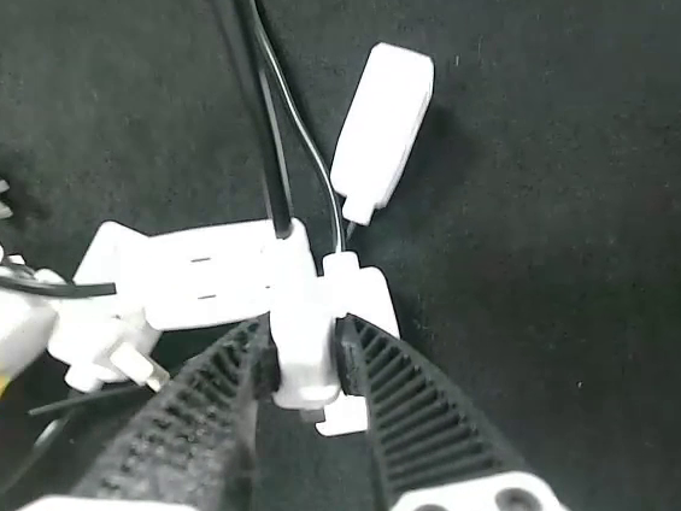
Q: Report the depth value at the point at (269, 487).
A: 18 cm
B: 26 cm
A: A
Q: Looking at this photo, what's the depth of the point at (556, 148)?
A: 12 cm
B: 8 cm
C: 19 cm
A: C
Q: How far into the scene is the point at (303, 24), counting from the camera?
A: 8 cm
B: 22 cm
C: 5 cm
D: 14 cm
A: B
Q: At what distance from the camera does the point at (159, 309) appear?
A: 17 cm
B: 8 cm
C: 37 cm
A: A
